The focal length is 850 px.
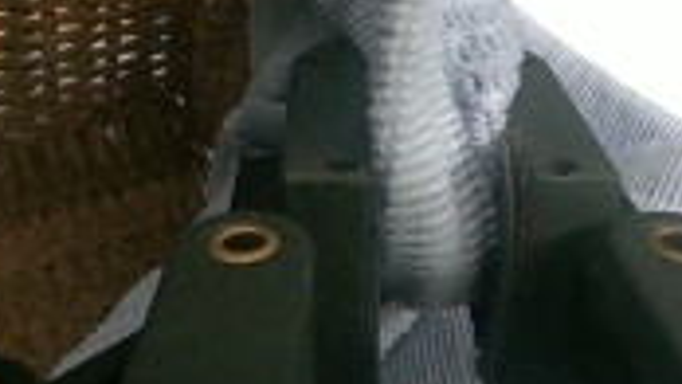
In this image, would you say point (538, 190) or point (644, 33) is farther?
point (644, 33)

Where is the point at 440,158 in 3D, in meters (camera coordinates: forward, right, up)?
(0.088, 0.010, 0.004)

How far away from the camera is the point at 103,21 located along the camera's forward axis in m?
0.314

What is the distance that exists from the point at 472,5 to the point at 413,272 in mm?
30

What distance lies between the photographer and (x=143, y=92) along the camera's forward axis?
0.358 m

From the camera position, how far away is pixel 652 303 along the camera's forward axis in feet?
0.223

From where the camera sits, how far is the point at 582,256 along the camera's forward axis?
0.264 feet

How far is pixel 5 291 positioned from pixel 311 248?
27.4 cm

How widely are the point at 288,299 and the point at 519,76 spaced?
0.049 metres

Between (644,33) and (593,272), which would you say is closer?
(593,272)

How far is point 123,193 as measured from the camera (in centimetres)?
34.8

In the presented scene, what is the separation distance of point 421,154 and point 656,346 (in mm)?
31

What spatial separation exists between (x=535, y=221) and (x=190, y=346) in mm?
36

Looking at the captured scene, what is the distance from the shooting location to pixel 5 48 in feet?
0.988

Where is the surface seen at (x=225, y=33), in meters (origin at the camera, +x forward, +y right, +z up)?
(0.288, -0.040, 0.055)

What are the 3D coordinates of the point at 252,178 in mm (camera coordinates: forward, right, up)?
(92, -10, 2)

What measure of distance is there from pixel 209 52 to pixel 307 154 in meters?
0.231

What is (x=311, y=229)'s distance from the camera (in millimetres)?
82

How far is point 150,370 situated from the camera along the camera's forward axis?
6.1 cm

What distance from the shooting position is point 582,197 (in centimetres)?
8.2
